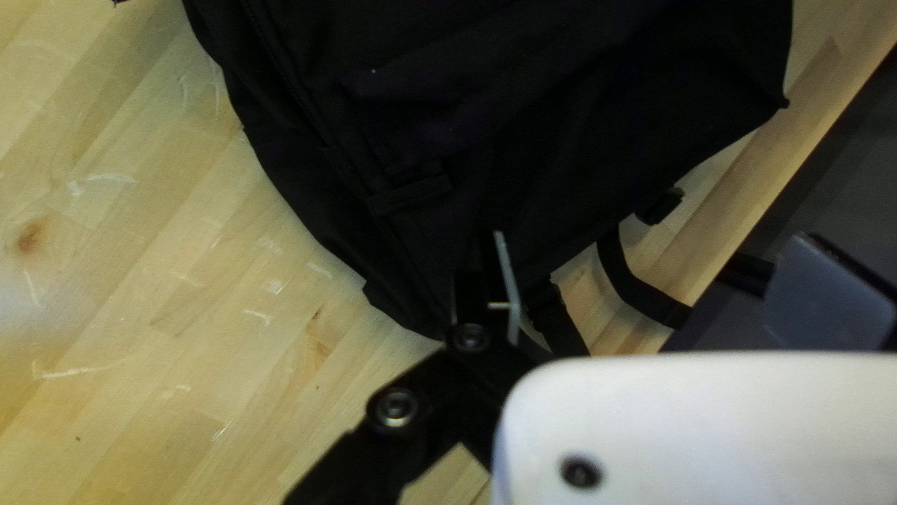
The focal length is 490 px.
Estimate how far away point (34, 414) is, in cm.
30.4
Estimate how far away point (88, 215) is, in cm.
28.7
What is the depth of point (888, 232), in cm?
53.4
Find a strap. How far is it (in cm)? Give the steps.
Position in the image: (546, 309)
Endpoints: (537, 330), (568, 315)
Span in pixels = √((568 - 537)² + (330 - 315)²) = 34 px
Actual span ≈ 2.8 cm
Distance = focal length × actual span / span in pixels = 490 × 2.8 / 34 = 40.4 cm
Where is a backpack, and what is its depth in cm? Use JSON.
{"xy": [437, 100], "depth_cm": 25.3}
